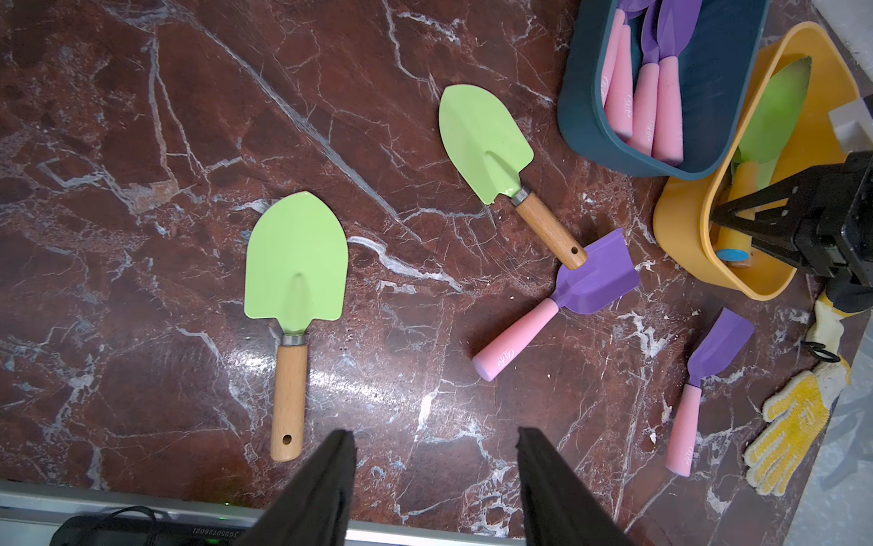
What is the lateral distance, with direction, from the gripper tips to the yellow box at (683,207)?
Right by 0.253 m.
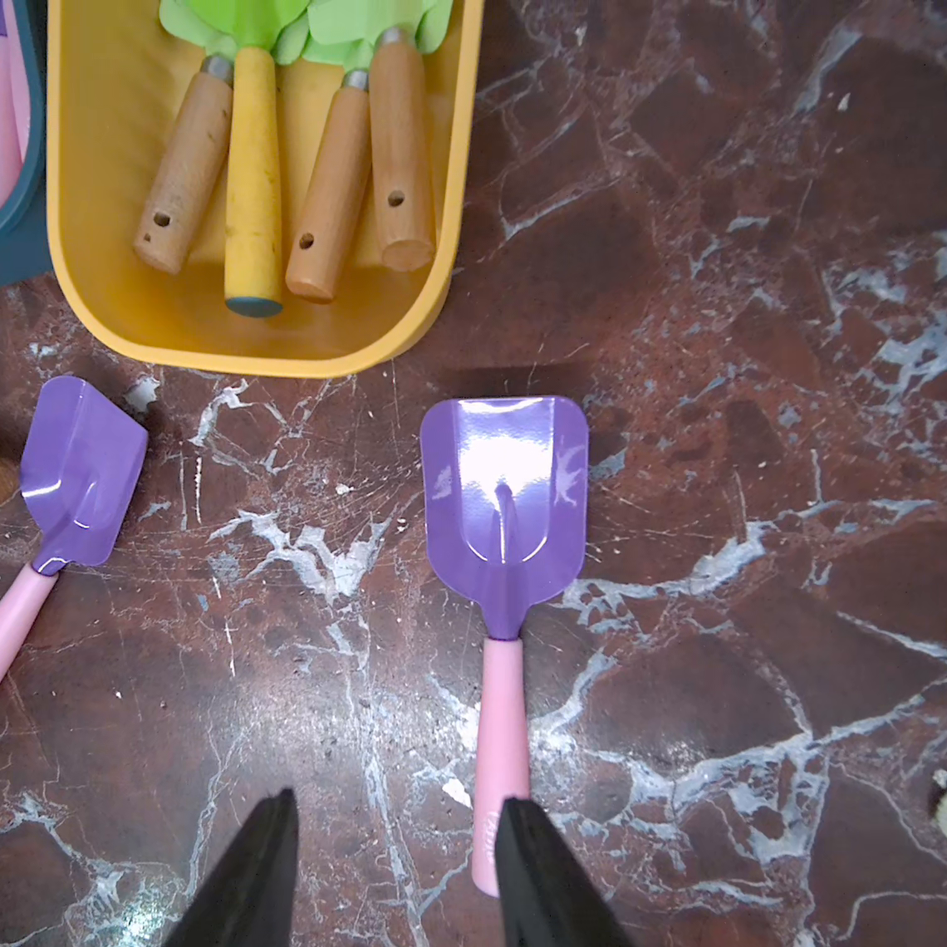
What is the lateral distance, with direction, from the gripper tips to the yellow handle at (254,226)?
Left by 0.061 m.
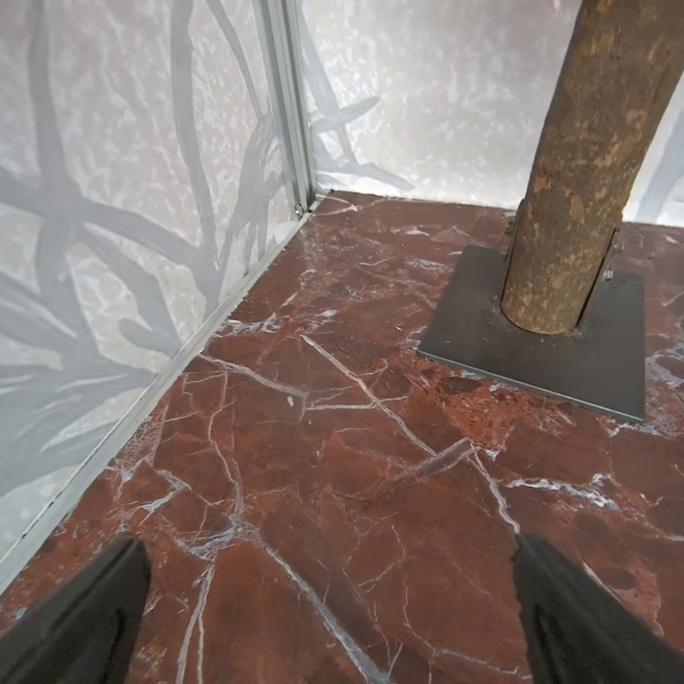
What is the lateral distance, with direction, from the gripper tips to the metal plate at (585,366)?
Right by 0.179 m.
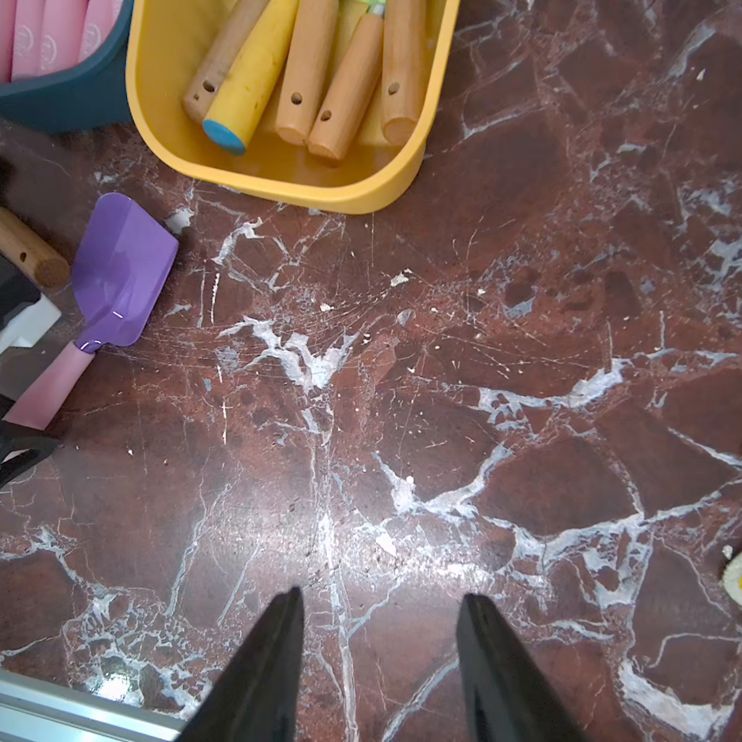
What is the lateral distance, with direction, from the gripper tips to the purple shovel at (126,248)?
Left by 0.171 m.
